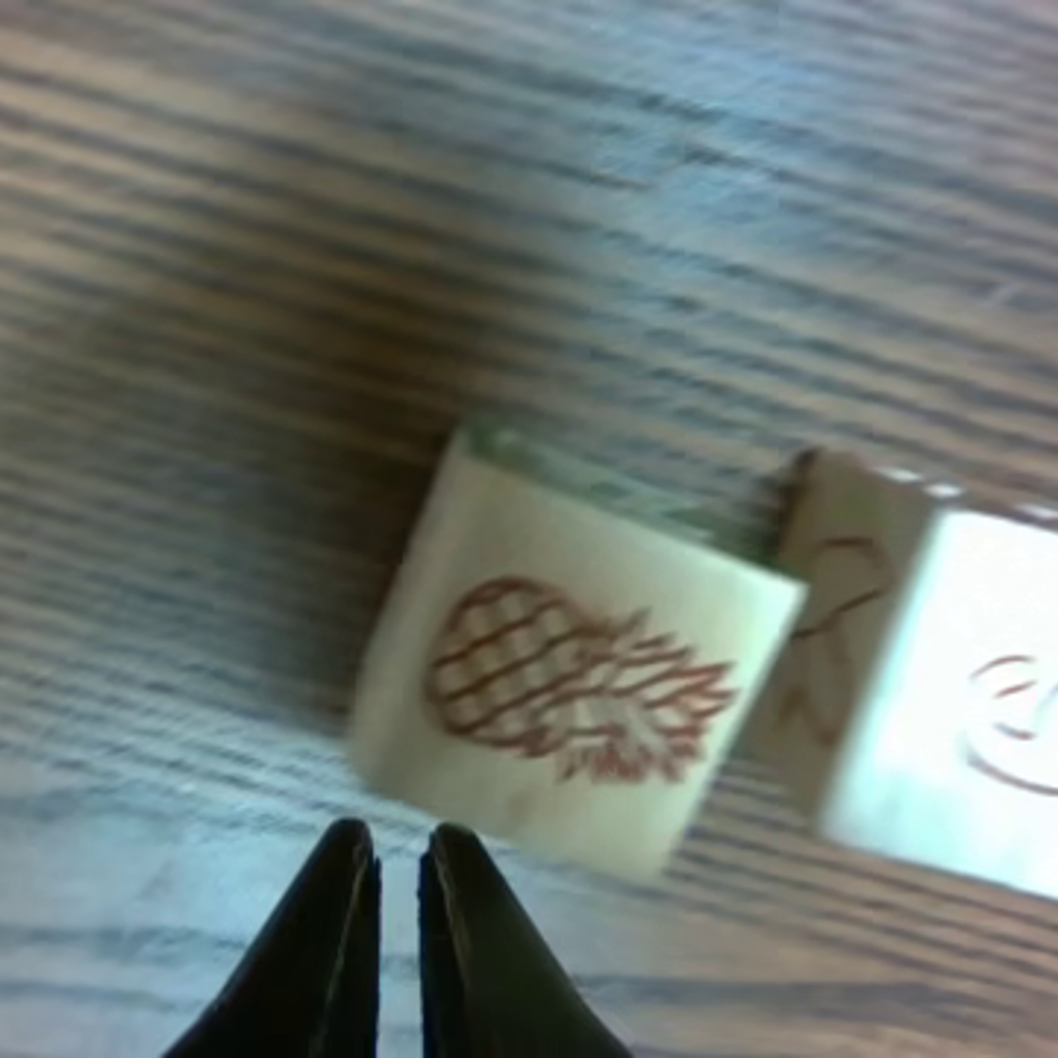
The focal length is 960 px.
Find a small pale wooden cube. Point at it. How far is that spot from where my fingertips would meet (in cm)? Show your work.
Where the fingertips would meet: at (392, 875), depth ≈ 9.5 cm
Small pale wooden cube: at (1021, 680), depth ≈ 7.7 cm
Ahead = object depth - fingertip depth = 7.7 - 9.5 = -1.8 cm
Right of the fingertips ≈ 5.1 cm
Down from the fingertips ≈ -2.2 cm
Distance = sqrt(ahead^2 + right^2 + down^2) = sqrt((-1.8)^2 + 5.1^2 + (-2.2)^2) = 5.8 cm
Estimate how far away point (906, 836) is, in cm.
8.1
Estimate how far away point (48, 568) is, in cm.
11.1
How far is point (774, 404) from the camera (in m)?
0.102
